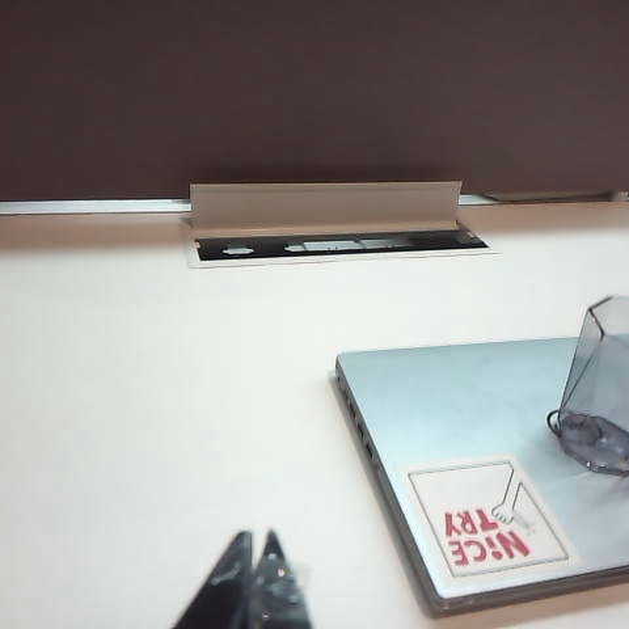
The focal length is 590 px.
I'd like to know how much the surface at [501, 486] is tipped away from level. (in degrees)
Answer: 1
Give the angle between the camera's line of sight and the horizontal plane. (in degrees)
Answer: 32
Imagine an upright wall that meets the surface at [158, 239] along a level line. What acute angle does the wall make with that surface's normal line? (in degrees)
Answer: 0
